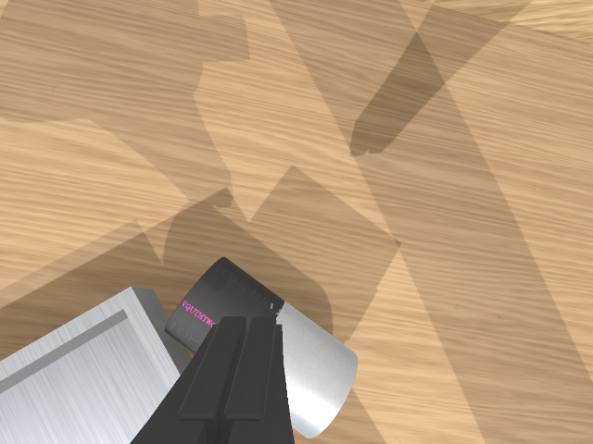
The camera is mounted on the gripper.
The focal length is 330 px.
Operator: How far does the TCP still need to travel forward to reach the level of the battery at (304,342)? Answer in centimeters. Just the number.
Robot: 1.9
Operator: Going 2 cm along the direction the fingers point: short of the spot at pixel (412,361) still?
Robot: yes
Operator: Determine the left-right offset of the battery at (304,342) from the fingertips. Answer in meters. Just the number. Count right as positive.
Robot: +0.015
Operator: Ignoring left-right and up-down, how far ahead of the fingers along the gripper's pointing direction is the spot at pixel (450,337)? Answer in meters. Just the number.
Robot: 0.055
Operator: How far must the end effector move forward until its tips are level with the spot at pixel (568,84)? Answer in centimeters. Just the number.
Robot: 12.8
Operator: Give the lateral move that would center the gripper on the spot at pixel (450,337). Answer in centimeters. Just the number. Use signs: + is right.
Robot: +8.1
